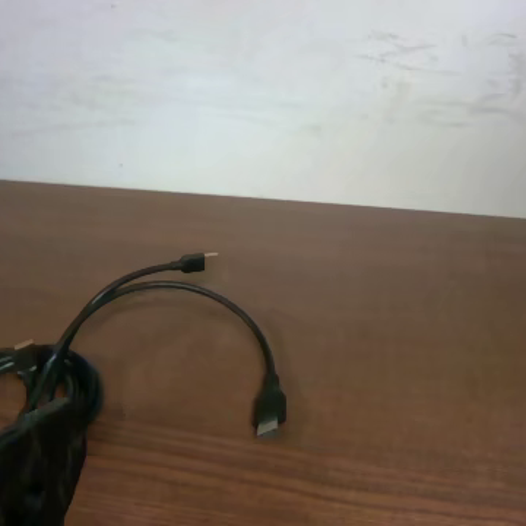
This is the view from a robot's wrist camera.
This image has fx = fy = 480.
Q: Determine the left-right offset of the smaller plug at column 268, row 421 from the fingertips.
A: 3 centimetres to the left.
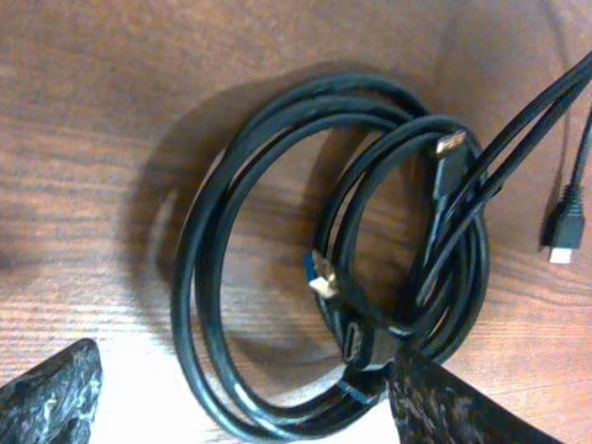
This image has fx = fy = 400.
Q: Determine the left-right offset of the smaller plug at column 564, row 232 from the fingertips.
A: 21 centimetres to the right.
